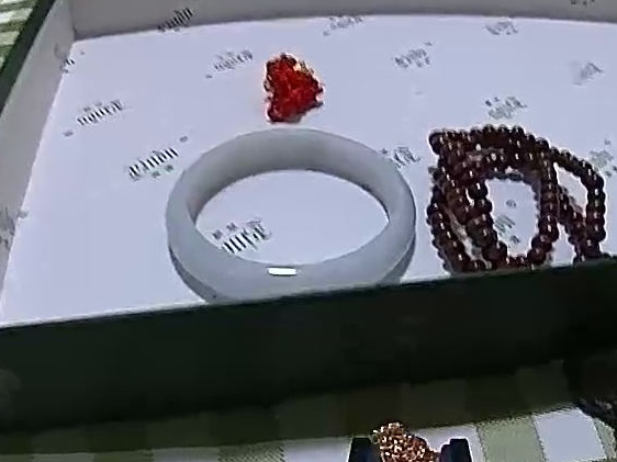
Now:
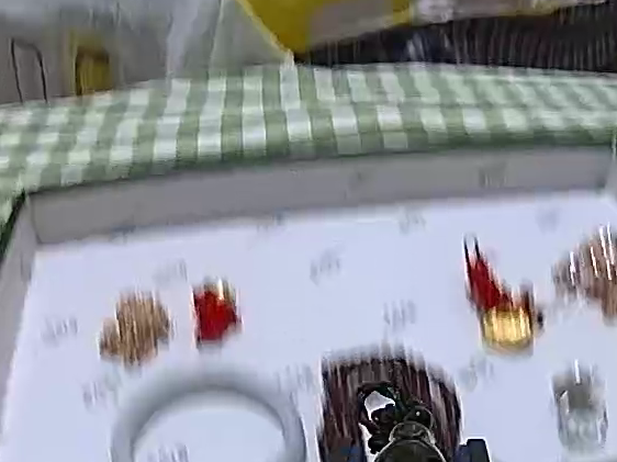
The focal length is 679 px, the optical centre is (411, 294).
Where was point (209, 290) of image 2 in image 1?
[283, 63]
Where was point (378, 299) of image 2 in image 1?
[477, 90]
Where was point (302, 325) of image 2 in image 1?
[393, 105]
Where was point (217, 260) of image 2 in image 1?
[289, 45]
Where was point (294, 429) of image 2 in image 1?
[401, 200]
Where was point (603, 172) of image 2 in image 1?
out of view
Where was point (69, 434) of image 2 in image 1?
[109, 209]
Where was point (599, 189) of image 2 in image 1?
out of view
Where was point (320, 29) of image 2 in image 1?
out of view
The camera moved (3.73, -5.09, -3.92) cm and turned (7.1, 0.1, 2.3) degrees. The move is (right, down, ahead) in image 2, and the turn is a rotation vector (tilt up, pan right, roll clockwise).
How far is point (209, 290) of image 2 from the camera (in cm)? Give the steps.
In image 1: (283, 63)
Lens distortion: too large to triangulate
Depth by eye ~ 27.9 cm
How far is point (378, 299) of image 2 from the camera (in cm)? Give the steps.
In image 1: (477, 90)
Lens distortion: too large to triangulate
Depth by eye ~ 30.3 cm
